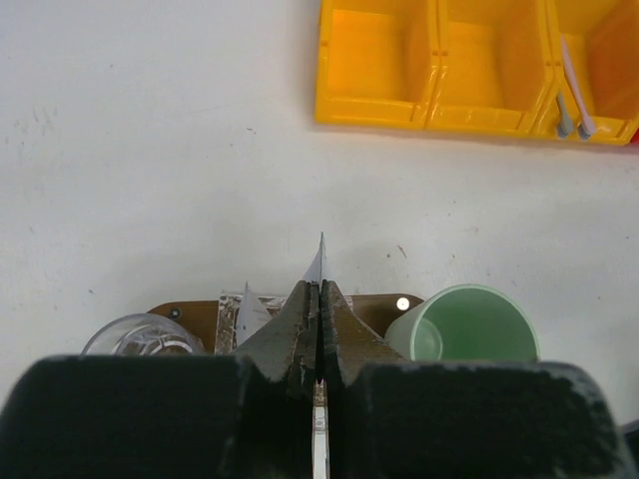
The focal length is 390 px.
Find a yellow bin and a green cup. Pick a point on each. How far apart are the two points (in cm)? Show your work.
Yellow bin: pixel (377, 62), depth ≈ 46.7 cm
Green cup: pixel (469, 323), depth ≈ 31.3 cm
Difference across the image ≈ 28.6 cm
Depth difference = 46.7 − 31.3 = 15.4 cm
Distance = √(difference across the image² + depth difference²) = √(28.6² + 15.4²) = 32.5 cm
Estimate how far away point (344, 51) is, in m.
0.466
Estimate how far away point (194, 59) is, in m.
0.452
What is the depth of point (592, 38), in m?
0.492
